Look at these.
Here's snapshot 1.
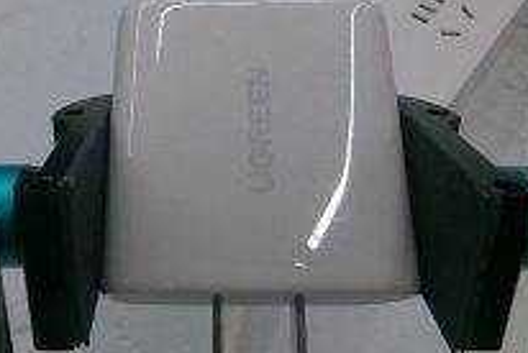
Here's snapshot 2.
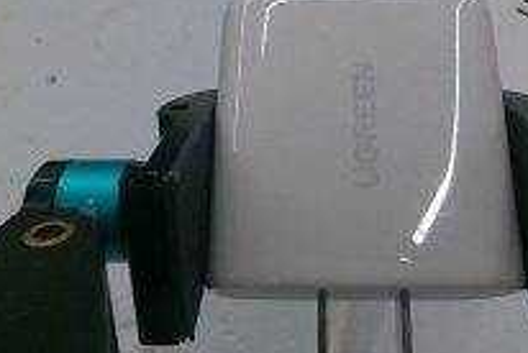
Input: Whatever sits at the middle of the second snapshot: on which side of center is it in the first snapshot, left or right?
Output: Left
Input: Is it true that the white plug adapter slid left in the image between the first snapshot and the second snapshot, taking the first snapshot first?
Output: No
